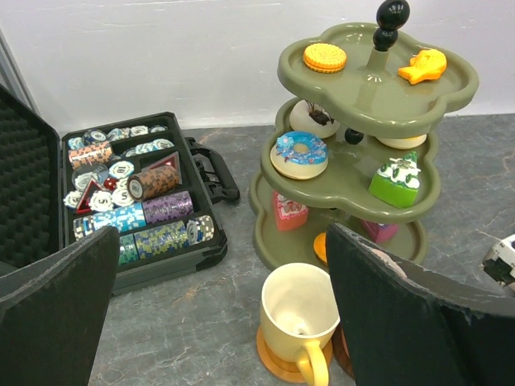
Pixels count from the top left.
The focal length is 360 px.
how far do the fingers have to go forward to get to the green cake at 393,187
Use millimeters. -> Roughly 168 mm.
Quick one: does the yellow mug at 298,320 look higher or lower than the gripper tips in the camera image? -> In the camera image, the yellow mug at 298,320 appears lower than the gripper tips.
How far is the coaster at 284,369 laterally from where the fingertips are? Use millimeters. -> Approximately 68 mm right.
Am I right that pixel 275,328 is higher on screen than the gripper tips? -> No.
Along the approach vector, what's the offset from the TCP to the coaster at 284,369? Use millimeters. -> About 16 mm, forward only.
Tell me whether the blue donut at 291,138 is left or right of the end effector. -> Right, as far as I can tell.
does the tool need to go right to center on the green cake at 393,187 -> yes
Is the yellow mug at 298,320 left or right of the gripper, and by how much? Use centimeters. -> Something like 8.9 cm right.
